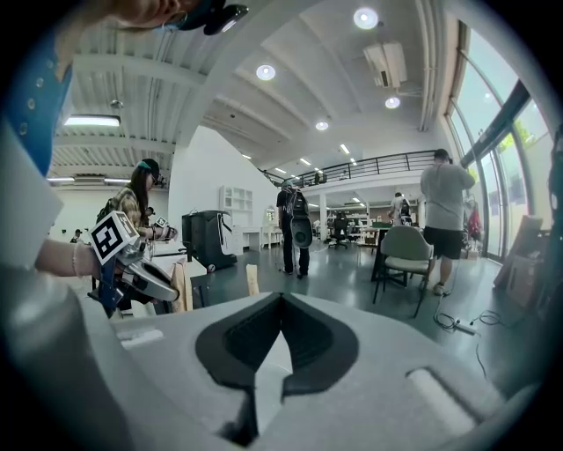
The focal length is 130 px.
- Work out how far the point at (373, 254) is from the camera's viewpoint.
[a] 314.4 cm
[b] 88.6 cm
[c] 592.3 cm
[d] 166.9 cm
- [a]
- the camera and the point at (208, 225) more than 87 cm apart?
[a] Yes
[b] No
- [a]
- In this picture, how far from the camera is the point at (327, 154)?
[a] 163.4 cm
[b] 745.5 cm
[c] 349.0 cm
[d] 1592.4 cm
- [b]
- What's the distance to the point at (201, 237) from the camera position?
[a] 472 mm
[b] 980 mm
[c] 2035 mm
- [c]
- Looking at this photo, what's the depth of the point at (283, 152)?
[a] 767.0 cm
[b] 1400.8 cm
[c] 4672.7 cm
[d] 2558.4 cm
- [a]
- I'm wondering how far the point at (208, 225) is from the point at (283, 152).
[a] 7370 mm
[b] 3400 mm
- [a]
